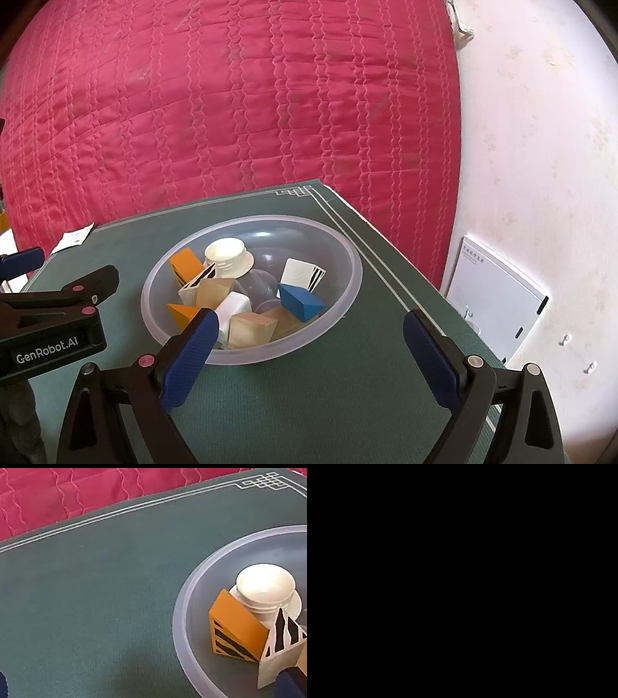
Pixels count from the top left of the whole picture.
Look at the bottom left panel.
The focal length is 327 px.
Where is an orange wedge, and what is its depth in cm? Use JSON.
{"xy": [233, 628], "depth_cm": 21.5}
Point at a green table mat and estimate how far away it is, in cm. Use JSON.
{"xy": [87, 626], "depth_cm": 29.9}
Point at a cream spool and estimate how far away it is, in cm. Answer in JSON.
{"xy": [265, 585], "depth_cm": 24.9}
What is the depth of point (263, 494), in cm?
44.6
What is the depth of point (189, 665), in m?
0.196
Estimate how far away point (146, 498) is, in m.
0.515
